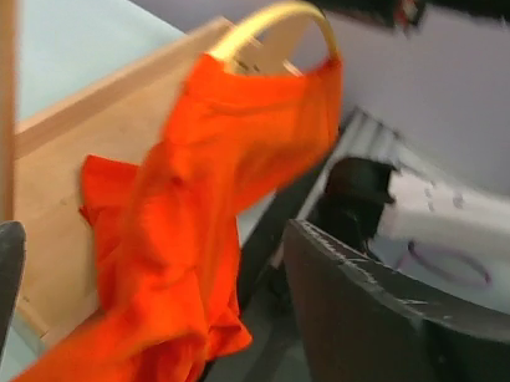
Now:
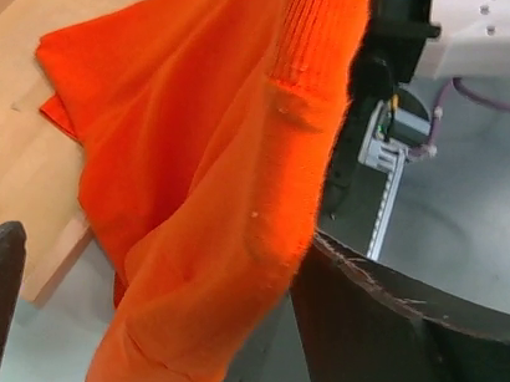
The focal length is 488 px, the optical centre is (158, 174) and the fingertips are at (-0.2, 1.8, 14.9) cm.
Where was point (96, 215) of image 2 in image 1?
[107, 291]
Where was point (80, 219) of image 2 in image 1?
[96, 294]
